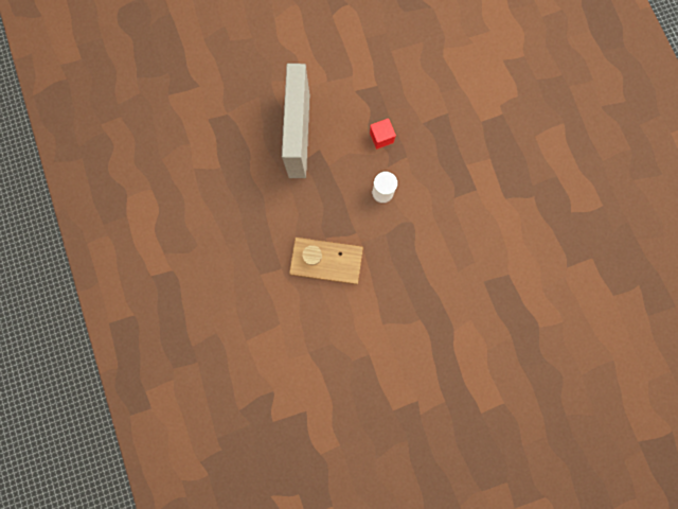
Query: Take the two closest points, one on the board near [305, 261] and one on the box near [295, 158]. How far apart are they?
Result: 3in
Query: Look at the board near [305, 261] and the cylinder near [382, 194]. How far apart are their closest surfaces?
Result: 2in
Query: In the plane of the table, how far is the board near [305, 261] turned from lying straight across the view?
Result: 8°
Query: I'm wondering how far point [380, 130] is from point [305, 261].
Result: 7in
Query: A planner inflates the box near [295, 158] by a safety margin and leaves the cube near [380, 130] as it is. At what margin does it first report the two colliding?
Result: 3in
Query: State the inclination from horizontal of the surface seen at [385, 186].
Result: 1°
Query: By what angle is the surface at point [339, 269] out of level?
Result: 0°
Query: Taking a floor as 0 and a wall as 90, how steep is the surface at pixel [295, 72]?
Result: 0°
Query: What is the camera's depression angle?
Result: 81°
